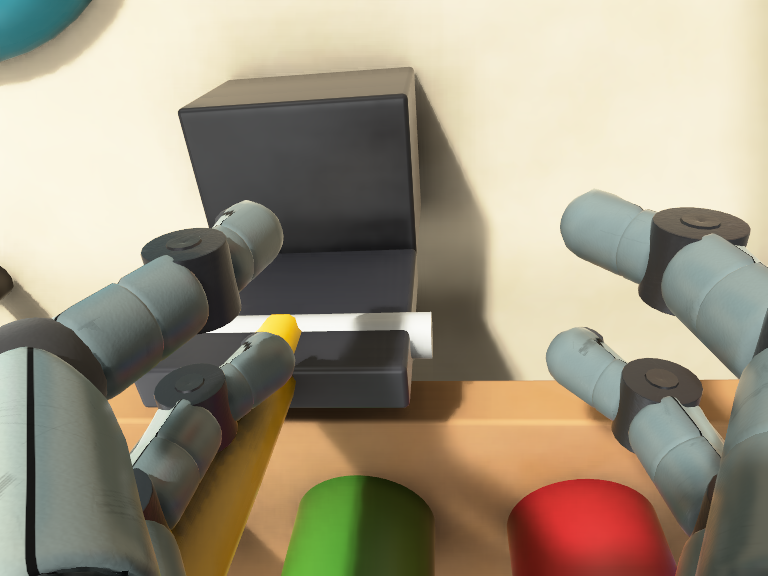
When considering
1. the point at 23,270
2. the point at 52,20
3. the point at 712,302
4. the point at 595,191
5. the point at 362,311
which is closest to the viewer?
the point at 712,302

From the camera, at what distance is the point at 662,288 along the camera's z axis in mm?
99

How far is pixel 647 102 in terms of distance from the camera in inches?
9.81

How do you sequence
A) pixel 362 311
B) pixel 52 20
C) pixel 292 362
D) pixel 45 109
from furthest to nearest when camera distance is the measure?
pixel 45 109 → pixel 52 20 → pixel 362 311 → pixel 292 362

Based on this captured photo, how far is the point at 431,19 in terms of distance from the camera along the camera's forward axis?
0.239 meters

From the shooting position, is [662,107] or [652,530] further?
[662,107]

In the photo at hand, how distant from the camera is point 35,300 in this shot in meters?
0.341

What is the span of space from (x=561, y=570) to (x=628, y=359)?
173mm

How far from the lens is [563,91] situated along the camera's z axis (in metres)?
0.250

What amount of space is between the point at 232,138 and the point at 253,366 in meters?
0.114

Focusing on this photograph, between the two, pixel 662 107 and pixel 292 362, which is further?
pixel 662 107

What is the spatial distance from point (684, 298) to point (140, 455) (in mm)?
104

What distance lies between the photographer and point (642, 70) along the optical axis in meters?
0.242

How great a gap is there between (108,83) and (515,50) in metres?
0.196

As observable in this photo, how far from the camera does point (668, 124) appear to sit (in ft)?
0.831

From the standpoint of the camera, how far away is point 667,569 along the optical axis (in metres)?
0.185

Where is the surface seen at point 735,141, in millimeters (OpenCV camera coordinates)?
(165, -69, 255)

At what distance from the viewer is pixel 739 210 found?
10.70 inches

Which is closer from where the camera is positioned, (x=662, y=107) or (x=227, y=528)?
(x=227, y=528)

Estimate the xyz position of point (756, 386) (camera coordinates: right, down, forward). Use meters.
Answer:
(0.045, 0.012, 0.065)

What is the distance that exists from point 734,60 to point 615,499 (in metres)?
0.194

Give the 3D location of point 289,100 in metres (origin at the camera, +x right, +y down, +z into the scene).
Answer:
(-0.036, -0.071, 0.206)
